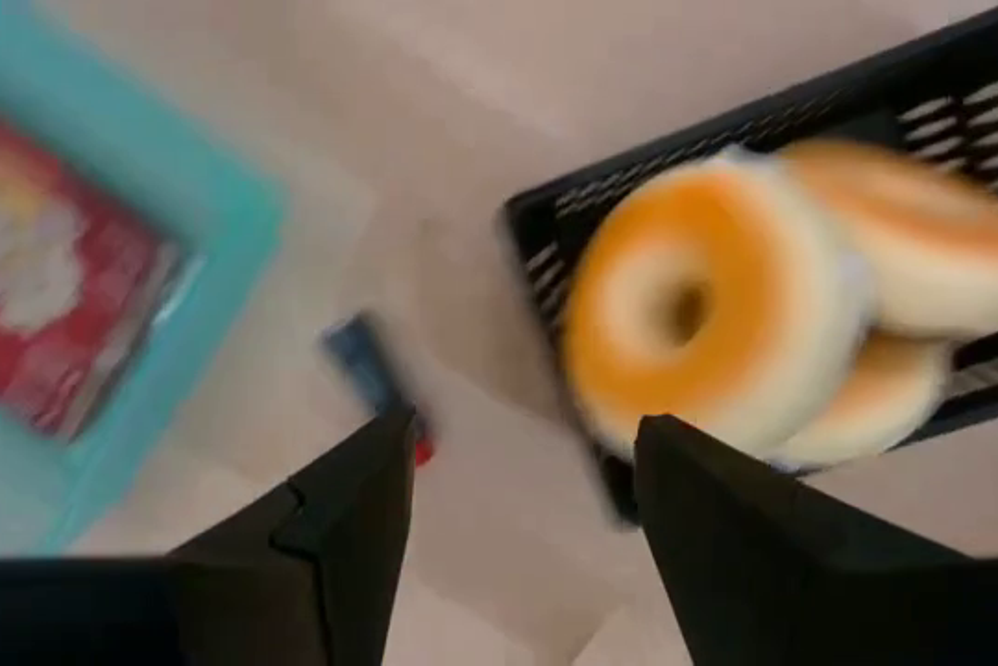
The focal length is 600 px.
If the orange-glazed doughnut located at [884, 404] were exchanged with the glazed bagel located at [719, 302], would the orange-glazed doughnut have to travel rightward in the camera's view?
Answer:
no
Does a tool sliding straight from the orange-glazed doughnut to the glazed bagel move toward the image's left edge?
Answer:
yes
If this photo were printed and then turned round through a half circle, which side would the black basket located at [949, 98] be on, left or right?
Answer:
left
Would the part of the black basket located at [949, 98] survive a crop that discards the left half of the image?
Answer:
yes
